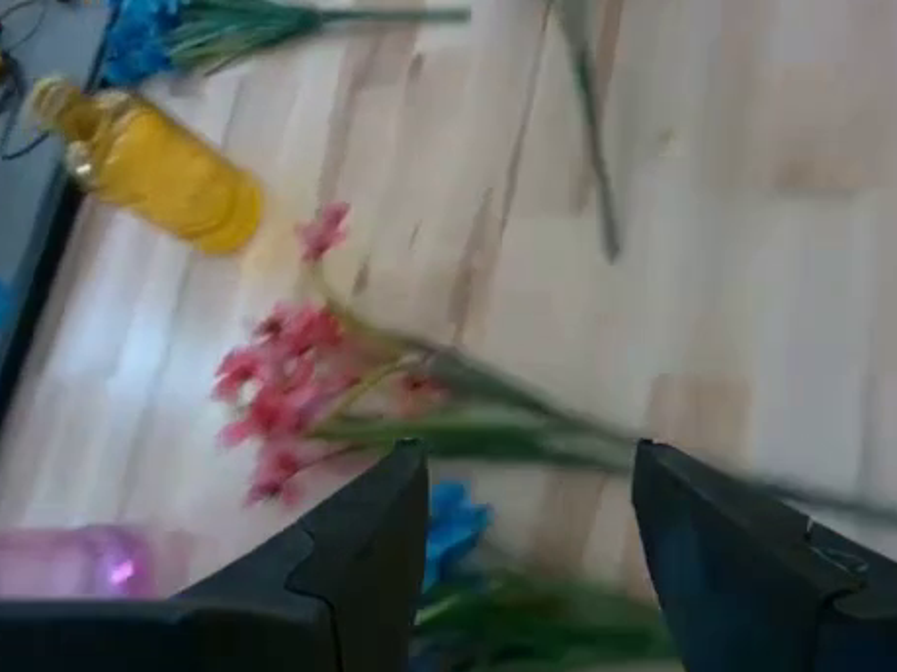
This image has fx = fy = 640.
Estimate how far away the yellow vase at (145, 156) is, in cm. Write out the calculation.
Actual size ≈ 5.8 cm
Edges: (115, 202), (171, 118)
Size in the image = √((171 - 115)² + (202 - 118)²) = 101 px
Distance = focal length · actual size / size in the image = 640 · 5.8 / 101 = 36.8 cm
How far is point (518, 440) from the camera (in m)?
0.304
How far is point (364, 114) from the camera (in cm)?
40.7
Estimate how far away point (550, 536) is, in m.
0.294
